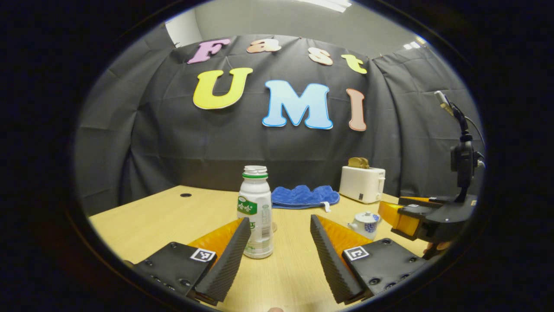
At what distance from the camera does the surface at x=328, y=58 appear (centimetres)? Around 71.7 centimetres
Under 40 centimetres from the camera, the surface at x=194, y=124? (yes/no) No
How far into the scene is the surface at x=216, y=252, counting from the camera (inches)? Around 2.7 inches
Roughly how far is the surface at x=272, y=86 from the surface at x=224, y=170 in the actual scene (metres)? Around 0.589 metres
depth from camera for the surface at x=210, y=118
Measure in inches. Around 26.5 inches
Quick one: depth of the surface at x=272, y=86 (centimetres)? Around 69.2 centimetres
